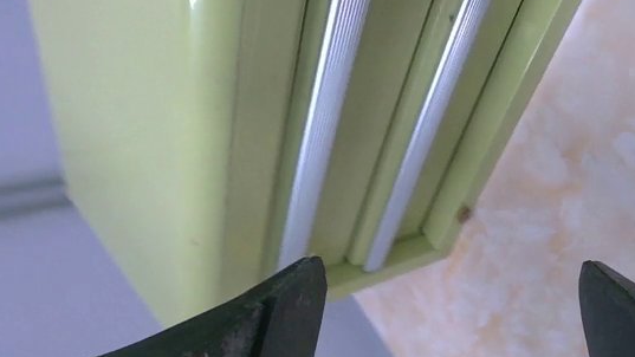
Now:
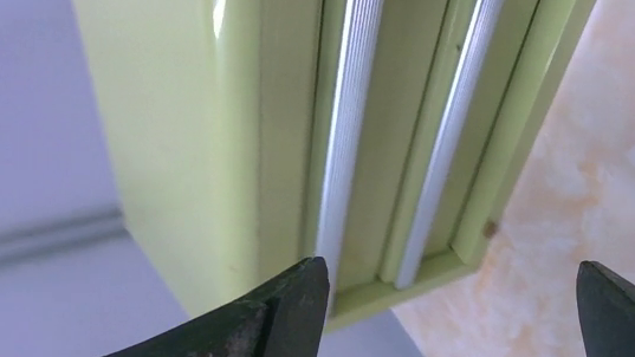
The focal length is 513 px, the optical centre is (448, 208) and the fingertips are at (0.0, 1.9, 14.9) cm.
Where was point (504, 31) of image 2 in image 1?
[491, 17]
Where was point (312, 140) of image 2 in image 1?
[287, 134]
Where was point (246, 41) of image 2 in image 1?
[225, 29]
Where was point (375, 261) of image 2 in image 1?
[344, 243]
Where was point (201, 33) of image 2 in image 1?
[175, 0]
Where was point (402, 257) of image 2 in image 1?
[373, 241]
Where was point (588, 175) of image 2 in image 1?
[570, 162]
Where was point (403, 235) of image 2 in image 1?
[375, 220]
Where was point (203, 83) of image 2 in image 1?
[173, 49]
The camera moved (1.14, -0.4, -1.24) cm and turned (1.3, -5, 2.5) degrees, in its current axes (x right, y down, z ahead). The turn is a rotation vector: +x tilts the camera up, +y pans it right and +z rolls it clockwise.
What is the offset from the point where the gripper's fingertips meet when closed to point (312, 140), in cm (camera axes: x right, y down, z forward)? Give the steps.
Match in image 1: (287, 134)
Lens distortion: small
Corrected for the turn = (287, 134) rotated by (-1.3, 5, -2.5) degrees = (333, 153)
Shift in x = 333 − 312 = 21 px
Pixels from centre = 333 − 448 = -115 px
Depth = (focal length × move right − pixels from centre × move ahead) ÷ shift = (513 × 1.14 − (-115) × (-1.24)) ÷ 21 = (584.82 − 142.6) ÷ 21 = 442.22 ÷ 21 = 21.1 cm
Right of the camera = (x − centre x) × depth ÷ focal length = (312 − 448) × 21.1 ÷ 513 = -5.6 cm
Down from the camera = (y − centre y) × depth ÷ focal length = (140 − 208) × 21.1 ÷ 513 = -2.8 cm
From the fingertips = (right, down, depth) − fingertips = (-5.6, -2.8, 21.1) − (0.0, 1.9, 14.9) = (-5.6, -4.7, 6.2) cm
Between the fingers? no
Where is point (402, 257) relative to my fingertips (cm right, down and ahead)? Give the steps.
Match in image 1: (373, 241)
Lens distortion: small
Corrected for the turn = (373, 241) rotated by (-1.3, 5, -2.5) degrees = (420, 255)
Shift in x = 420 − 402 = 18 px
Pixels from centre = 420 − 448 = -28 px
Depth = (focal length × move right − pixels from centre × move ahead) ÷ shift = (513 × 1.14 − (-28) × (-1.24)) ÷ 18 = (584.82 − 34.72) ÷ 18 = 550.1 ÷ 18 = 30.6 cm
Right of the camera = (x − centre x) × depth ÷ focal length = (402 − 448) × 30.6 ÷ 513 = -2.7 cm
Down from the camera = (y − centre y) × depth ÷ focal length = (257 − 208) × 30.6 ÷ 513 = 2.9 cm
From the fingertips = (right, down, depth) − fingertips = (-2.7, 2.9, 30.6) − (0.0, 1.9, 14.9) = (-2.7, 1.0, 15.7) cm
Between the fingers? no
